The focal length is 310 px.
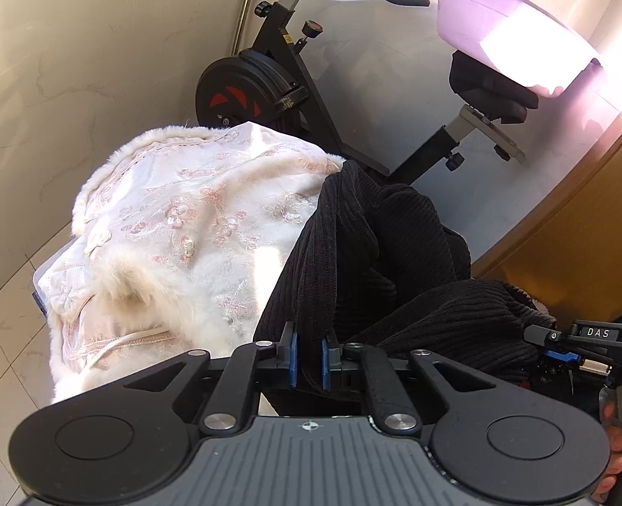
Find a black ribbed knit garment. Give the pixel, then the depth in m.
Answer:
(391,253), 0.282 m

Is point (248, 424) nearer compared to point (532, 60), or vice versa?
point (248, 424)

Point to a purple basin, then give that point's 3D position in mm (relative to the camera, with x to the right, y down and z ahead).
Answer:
[515,33], at (374, -404, 362)

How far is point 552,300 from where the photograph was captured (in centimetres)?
47.2

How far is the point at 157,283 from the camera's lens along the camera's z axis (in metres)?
0.231

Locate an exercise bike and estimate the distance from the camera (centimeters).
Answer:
[266,87], 82.5 centimeters

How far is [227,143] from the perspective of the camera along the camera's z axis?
452 millimetres

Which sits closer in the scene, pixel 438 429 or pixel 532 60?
pixel 438 429

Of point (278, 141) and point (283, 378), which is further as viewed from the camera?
point (278, 141)

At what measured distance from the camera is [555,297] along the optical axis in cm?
46.5

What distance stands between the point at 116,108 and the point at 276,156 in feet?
2.764

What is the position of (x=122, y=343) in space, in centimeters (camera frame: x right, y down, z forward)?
(-16.3, 7.7, 22.2)

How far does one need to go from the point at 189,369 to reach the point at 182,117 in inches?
51.57

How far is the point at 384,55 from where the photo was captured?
894 millimetres

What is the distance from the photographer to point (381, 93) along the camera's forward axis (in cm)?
99.3

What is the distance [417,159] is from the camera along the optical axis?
2.497 ft

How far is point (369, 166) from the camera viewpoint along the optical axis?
0.889 m

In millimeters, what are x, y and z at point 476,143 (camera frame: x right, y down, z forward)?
(560, -373, 897)

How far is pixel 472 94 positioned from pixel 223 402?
2.469 feet

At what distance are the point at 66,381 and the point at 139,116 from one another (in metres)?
1.040
